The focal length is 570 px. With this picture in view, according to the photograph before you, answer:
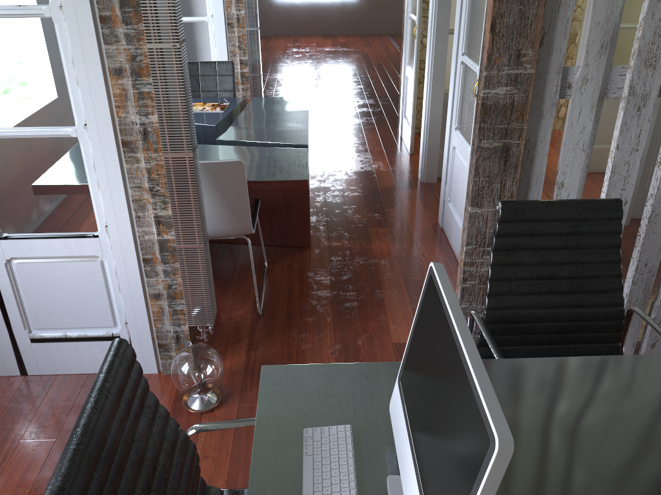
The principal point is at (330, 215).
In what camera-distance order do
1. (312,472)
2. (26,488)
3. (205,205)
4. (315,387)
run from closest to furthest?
(312,472)
(315,387)
(26,488)
(205,205)

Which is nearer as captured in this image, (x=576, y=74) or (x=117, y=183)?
(x=576, y=74)

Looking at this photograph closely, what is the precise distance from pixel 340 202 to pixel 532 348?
245 centimetres

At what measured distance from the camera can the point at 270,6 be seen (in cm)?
1108

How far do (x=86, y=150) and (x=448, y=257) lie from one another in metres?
2.24

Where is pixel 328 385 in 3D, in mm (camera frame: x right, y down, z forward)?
(-6, 459, 1541)

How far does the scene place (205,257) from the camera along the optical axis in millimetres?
2352

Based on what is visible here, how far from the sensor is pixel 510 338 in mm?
2009

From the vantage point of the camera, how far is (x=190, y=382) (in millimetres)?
2303

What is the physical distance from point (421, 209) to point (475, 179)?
205 cm

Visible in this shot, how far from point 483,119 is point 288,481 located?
1.38 metres

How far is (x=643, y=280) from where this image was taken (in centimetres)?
244

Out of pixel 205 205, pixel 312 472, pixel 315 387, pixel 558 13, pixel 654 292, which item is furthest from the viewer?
pixel 654 292

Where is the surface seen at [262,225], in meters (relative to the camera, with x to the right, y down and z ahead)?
(-0.44, 0.06, 3.67)

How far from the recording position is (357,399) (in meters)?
1.49

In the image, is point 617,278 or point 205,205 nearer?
point 617,278

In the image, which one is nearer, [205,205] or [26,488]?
[26,488]

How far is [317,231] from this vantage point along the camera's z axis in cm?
390

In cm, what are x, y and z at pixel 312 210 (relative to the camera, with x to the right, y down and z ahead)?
(-14, -4, 420)

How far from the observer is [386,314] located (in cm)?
305

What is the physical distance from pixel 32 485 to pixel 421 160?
3.41 m

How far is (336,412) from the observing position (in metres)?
1.45

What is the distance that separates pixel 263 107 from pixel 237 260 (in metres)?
1.31
